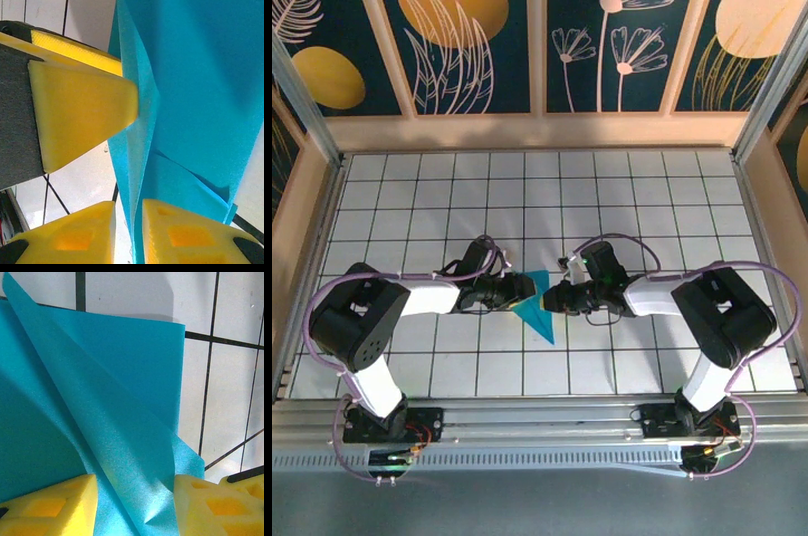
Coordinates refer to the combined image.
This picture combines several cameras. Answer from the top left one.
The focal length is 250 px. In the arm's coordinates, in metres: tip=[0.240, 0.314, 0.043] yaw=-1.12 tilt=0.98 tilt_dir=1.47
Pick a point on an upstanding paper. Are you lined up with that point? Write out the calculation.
Upstanding paper: pixel (217, 61)
Spot straight below the gripper: (182, 195)
Offset right in the picture ≈ 0.020 m
Offset up in the picture ≈ 0.056 m
Picture right, in the arm's axes = (cos(yaw), sin(yaw)) = (cos(-1.12), sin(-1.12)) = (0.436, -0.900)
Picture up, in the arm's axes = (-sin(yaw), cos(yaw)) = (0.900, 0.436)
Move = offset right * picture right + offset up * picture up = 0.020 * (0.436, -0.900) + 0.056 * (0.900, 0.436) = (0.059, 0.006) m
Goal = tip + move = (0.240, 0.314) + (0.059, 0.006) = (0.299, 0.320) m
Distance to move = sqrt(0.059^2 + 0.006^2) = 0.059 m
Lined up (within 0.02 m)? 0.059 >= 0.02, so no
